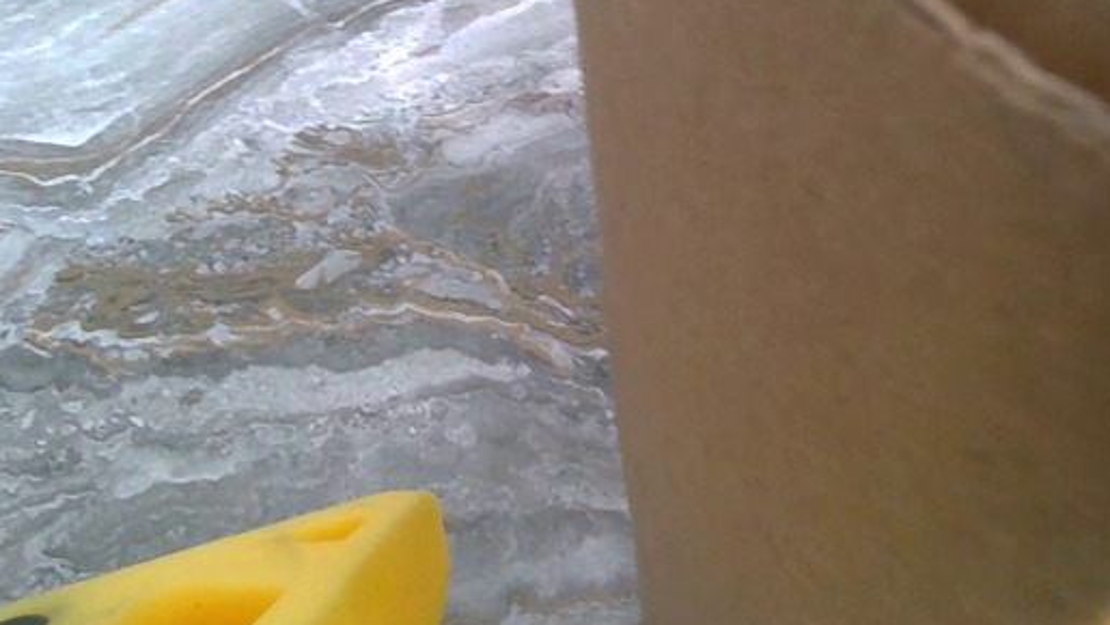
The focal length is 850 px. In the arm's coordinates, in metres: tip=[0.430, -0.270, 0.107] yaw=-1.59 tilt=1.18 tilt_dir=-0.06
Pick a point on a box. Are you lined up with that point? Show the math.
Box: at (938, 279)
Where the gripper would land if lowered vertically: (694, 539)
Error right in the image ≈ 0.009 m
Error up in the image ≈ -0.006 m, ignoring height (the point only appears above the landing spot because of the viewpoint)
Image right, in the arm's axes = (cos(yaw), sin(yaw)) = (cos(-1.59), sin(-1.59)) = (-0.019, -1.000)
Image up, in the arm's axes = (-sin(yaw), cos(yaw)) = (1.000, -0.019)
Move = error right · image right + error up · image up = 0.009 · (-0.019, -1.000) + (-0.006) · (1.000, -0.019) = (-0.006, -0.009) m
New position = tip + move = (0.430, -0.270) + (-0.006, -0.009) = (0.424, -0.279) m
Length of the move = √((-0.006)² + (-0.009)²) = 0.011 m
Lined up (within 0.02 m)? 0.011 < 0.02, so yes
